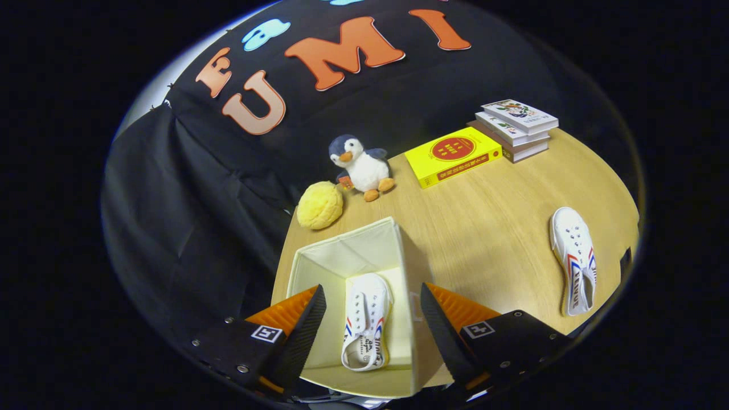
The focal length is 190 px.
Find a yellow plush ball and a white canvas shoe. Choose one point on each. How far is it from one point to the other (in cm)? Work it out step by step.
Yellow plush ball: pixel (322, 201), depth ≈ 53.4 cm
White canvas shoe: pixel (368, 323), depth ≈ 28.9 cm
Difference across the image ≈ 30.6 cm
Depth difference = 53.4 − 28.9 = 24.5 cm
Total distance = √(difference across the image² + depth difference²) = √(30.6² + 24.5²) = 39.2 cm
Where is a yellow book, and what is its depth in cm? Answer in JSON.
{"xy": [464, 148], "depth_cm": 45.8}
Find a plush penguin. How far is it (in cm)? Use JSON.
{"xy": [365, 165], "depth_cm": 51.5}
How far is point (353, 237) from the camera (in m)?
0.28
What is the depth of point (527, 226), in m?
0.27
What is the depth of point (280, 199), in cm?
93.4
